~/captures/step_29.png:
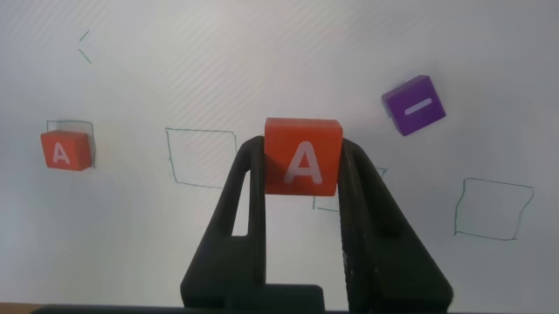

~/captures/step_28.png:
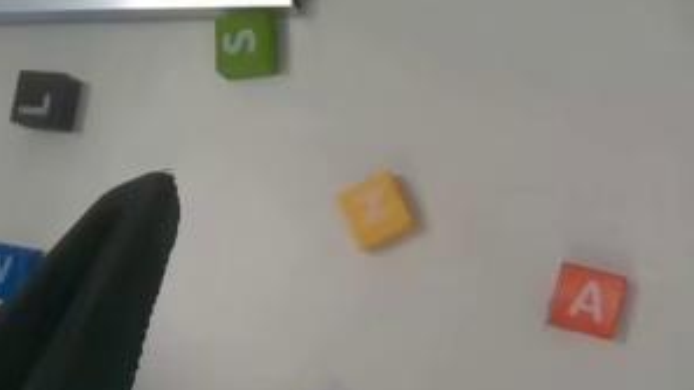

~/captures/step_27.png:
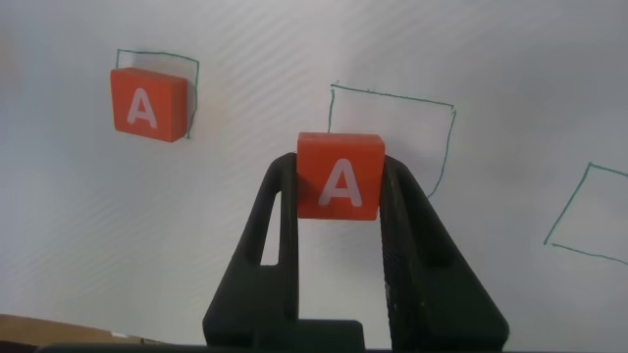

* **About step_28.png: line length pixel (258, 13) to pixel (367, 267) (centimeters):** 14
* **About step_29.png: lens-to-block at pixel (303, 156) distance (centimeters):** 11
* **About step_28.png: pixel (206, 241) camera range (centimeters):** 41
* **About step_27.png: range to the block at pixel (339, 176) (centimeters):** 11
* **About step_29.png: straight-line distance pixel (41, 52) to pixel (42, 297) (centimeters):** 26
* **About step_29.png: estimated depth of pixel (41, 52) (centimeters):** 22
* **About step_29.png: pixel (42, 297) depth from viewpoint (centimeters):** 31
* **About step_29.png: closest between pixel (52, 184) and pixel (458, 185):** pixel (458, 185)
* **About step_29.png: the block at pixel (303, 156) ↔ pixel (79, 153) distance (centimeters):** 21
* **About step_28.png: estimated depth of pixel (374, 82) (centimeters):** 40
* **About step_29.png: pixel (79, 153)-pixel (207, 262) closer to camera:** pixel (207, 262)
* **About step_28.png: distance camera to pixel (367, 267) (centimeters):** 38
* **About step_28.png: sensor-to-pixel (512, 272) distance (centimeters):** 36
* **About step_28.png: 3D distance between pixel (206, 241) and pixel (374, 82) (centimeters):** 12
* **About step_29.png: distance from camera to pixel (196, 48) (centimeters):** 20
